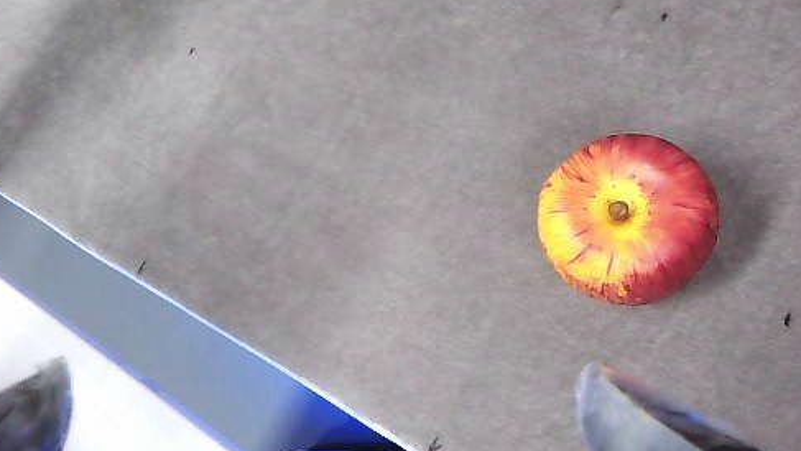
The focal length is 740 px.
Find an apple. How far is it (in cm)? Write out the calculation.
Pixel: (630, 208)
Edge pixels: (566, 280), (690, 155)
Apparent size = sqrt((690 - 566)^2 + (280 - 155)^2) = 176 px
Physical size: about 6.8 cm
Depth = focal length * physical size / apparent size = 740 * 6.8 / 176 = 28.6 cm
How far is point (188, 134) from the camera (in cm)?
49.7
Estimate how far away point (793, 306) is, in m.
0.316
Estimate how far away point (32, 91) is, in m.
0.580
